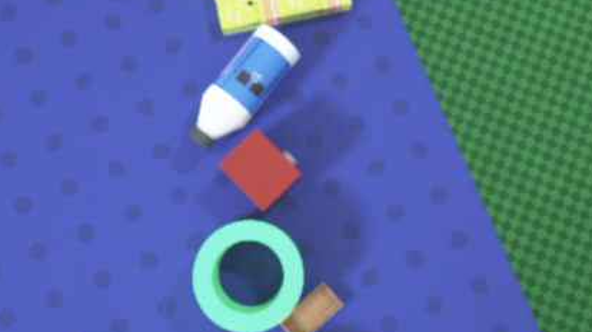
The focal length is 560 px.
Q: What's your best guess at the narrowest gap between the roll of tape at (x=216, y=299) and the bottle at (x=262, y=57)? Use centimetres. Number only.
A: 8.5
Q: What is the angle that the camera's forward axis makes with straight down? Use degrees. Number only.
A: 6
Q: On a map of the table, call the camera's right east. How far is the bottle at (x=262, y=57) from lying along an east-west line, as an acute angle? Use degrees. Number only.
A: 52
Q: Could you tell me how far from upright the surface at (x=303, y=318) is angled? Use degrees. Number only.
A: 89
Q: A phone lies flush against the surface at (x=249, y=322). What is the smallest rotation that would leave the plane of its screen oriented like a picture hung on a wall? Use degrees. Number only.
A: 90
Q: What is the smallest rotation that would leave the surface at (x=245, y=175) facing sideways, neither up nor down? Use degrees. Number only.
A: 90
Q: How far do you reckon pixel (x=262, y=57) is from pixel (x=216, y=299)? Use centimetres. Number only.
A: 26.0
